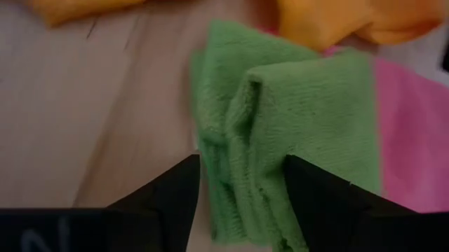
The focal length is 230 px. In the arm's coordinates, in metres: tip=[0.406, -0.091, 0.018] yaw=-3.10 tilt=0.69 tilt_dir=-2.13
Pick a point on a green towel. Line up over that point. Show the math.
Green towel: at (284, 100)
Going straight down, the gripper lands at: (247, 167)
Gap right in the image ≈ 0.006 m
Gap up in the image ≈ 0.028 m
Image right, in the arm's axes = (cos(yaw), sin(yaw)) = (cos(-3.10), sin(-3.10)) = (-0.999, -0.042)
Image up, in the arm's axes = (-sin(yaw), cos(yaw)) = (0.042, -0.999)
Move = gap right × image right + gap up × image up = 0.006 × (-0.999, -0.042) + 0.028 × (0.042, -0.999) = (-0.005, -0.028) m
Target = tip + move = (0.406, -0.091) + (-0.005, -0.028) = (0.401, -0.119) m
Length of the move = √((-0.005)² + (-0.028)²) = 0.028 m
Lined up to begin with (within 0.02 m)? 0.028 ≥ 0.02, so no
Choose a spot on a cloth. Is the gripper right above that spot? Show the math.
Cloth: at (318, 21)
Going straight down, the gripper lands at: (247, 167)
Gap right in the image ≈ 0.059 m
Gap up in the image ≈ 0.099 m
Image right, in the arm's axes = (cos(yaw), sin(yaw)) = (cos(-3.10), sin(-3.10)) = (-0.999, -0.042)
Image up, in the arm's axes = (-sin(yaw), cos(yaw)) = (0.042, -0.999)
Move = gap right × image right + gap up × image up = 0.059 × (-0.999, -0.042) + 0.099 × (0.042, -0.999) = (-0.055, -0.101) m
Target = tip + move = (0.406, -0.091) + (-0.055, -0.101) = (0.351, -0.192) m
Length of the move = √((-0.055)² + (-0.101)²) = 0.115 m
Lined up (within 0.02 m)? 0.115 ≥ 0.02, so no
